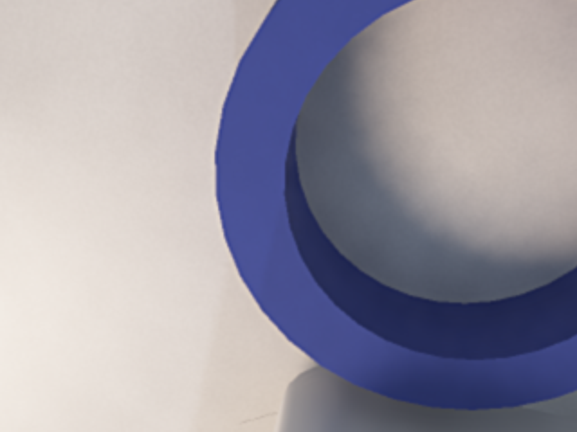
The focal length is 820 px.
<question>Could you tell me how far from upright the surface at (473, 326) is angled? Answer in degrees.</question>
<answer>approximately 0 degrees</answer>
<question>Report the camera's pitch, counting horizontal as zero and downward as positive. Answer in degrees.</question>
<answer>approximately 65 degrees</answer>
